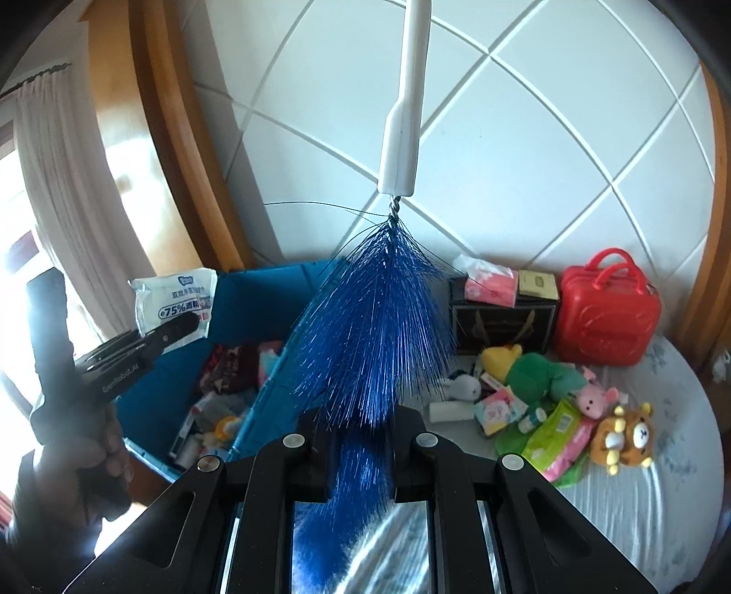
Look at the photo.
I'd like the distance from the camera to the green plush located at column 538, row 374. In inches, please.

20.0 in.

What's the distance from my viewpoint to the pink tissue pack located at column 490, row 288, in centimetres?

56.2 cm.

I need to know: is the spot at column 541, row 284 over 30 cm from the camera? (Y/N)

Y.

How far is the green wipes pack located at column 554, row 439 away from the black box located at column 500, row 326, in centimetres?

30.2 cm.

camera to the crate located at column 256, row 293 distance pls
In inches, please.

31.2 in.

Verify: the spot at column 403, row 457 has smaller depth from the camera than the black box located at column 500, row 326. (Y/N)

Y.

